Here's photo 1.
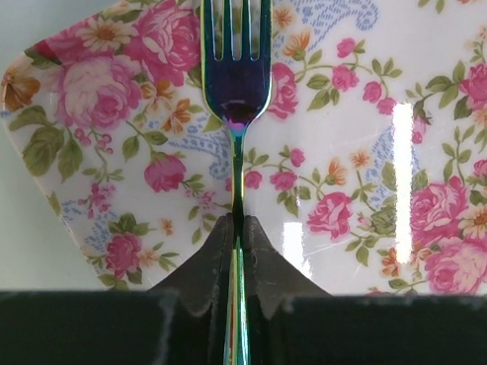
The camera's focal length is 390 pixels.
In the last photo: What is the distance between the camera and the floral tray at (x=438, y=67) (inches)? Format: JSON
{"result_in": 5.3}
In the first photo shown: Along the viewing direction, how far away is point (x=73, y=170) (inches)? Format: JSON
{"result_in": 5.6}
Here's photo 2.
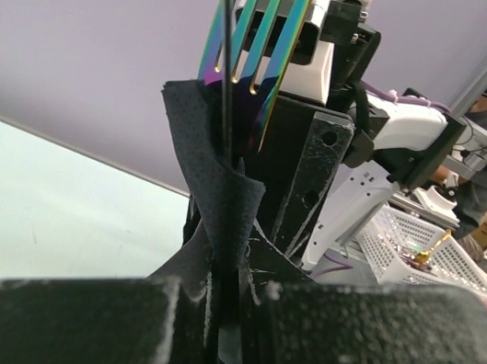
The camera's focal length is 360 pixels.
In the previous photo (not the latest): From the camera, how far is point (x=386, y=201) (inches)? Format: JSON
{"result_in": 6.0}
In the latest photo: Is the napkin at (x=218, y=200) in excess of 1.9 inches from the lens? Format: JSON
{"result": true}
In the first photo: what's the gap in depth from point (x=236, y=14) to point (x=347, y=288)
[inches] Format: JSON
{"result_in": 1.6}
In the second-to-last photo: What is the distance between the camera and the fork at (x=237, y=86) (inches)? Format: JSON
{"result_in": 5.1}
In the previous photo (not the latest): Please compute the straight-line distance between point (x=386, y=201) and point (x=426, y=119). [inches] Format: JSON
{"result_in": 1.3}
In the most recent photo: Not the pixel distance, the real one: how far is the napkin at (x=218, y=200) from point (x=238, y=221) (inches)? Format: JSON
{"result_in": 0.3}
